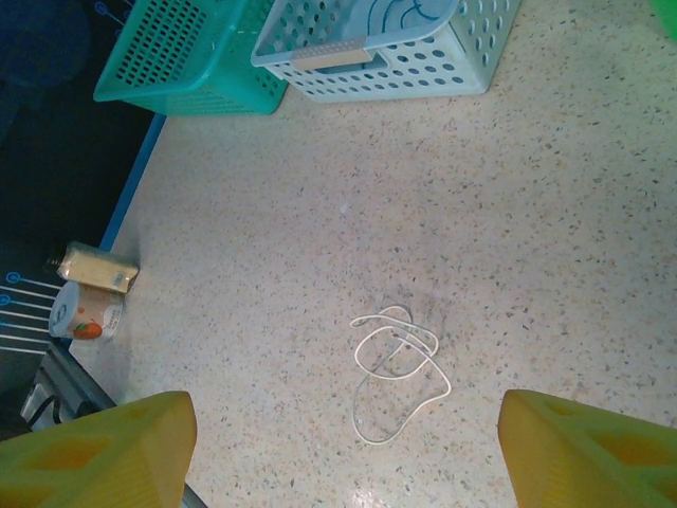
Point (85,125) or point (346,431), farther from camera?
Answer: That's point (85,125).
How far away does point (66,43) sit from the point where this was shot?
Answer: Close to 0.629 m.
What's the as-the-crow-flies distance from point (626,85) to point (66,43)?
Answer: I'd say 0.740 m.
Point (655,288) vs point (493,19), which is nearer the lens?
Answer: Point (655,288) is the nearer one.
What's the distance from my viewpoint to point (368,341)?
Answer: It's about 0.306 m away.
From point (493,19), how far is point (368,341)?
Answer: Just about 0.244 m.
